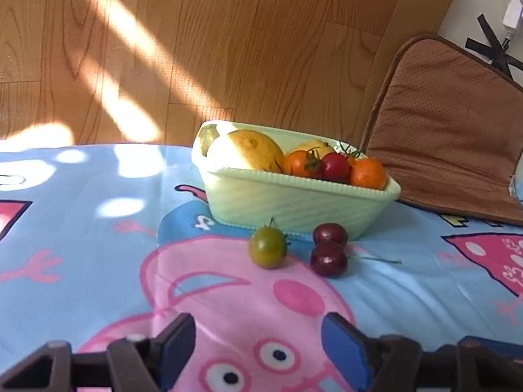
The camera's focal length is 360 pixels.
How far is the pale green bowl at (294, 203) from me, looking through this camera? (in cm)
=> 27.3 cm
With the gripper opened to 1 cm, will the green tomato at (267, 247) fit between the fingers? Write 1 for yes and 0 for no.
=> 0
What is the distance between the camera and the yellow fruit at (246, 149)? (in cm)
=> 28.5 cm
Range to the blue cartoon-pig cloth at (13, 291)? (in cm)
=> 17.5 cm
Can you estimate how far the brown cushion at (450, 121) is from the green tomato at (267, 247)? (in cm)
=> 44.7 cm
